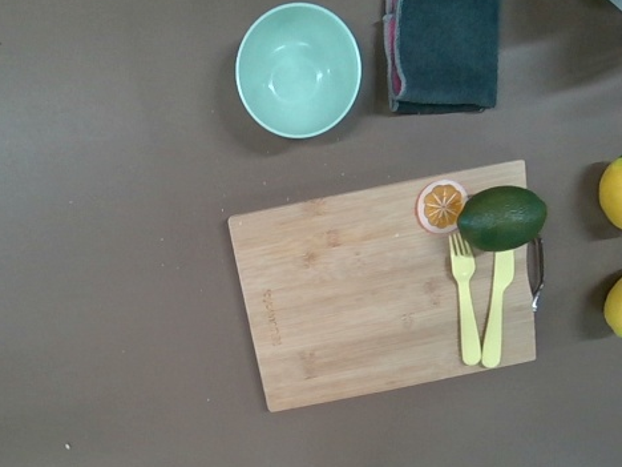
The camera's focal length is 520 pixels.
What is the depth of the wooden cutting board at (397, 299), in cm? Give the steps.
True size ≈ 23.8 cm
Opposite edges: (375, 188), (414, 384)
Size in pixels = √((414 − 375)² + (384 − 188)²) = 200 px
Depth = focal length × true size ÷ size in pixels = 520 × 23.8 ÷ 200 = 61.9 cm
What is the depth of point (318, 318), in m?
0.60
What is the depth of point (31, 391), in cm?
62.6
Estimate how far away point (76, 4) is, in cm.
52.1
